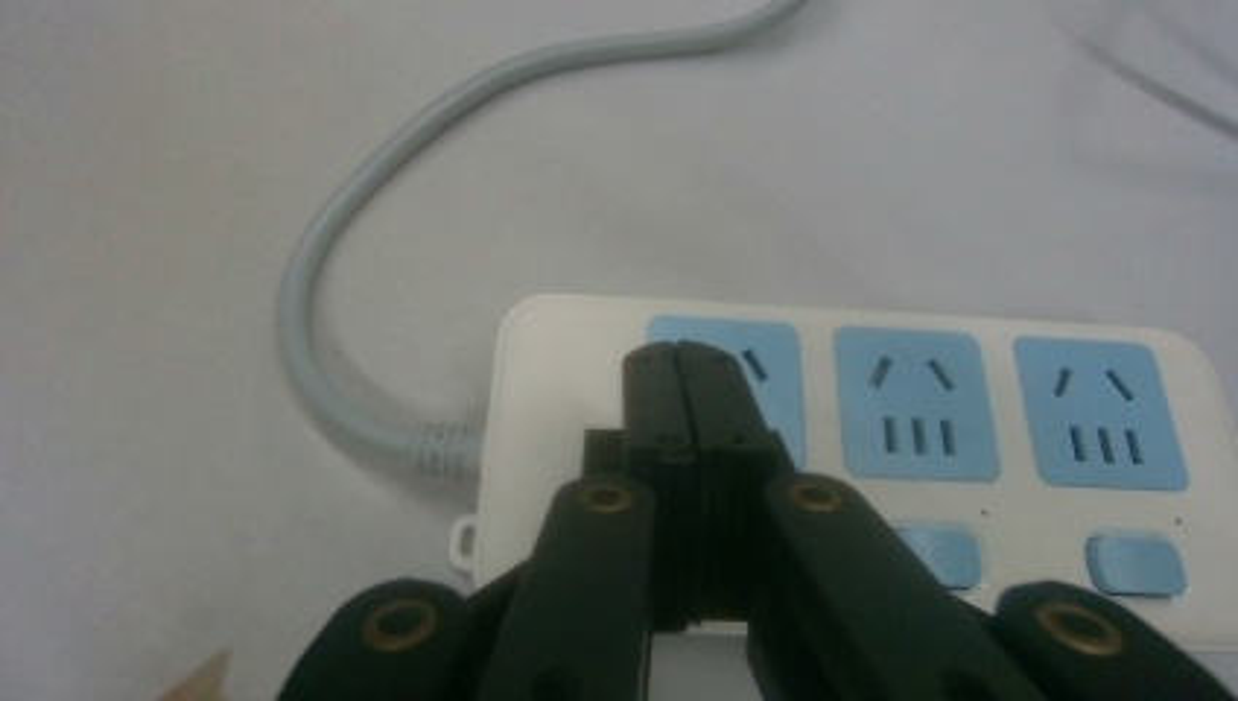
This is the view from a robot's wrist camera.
Operator: Would you mind estimating how wide the blue switch at 1137,568 is?
Robot: 1.1 centimetres
Operator: Say how far the white power strip at 1029,439 is from the blue switch at 1137,568.
a: 3.0 centimetres b: 4.4 centimetres
Robot: a
Operator: How long is the blue switch at 1137,568 physically?
a: 1.9 centimetres b: 3.7 centimetres
Robot: a
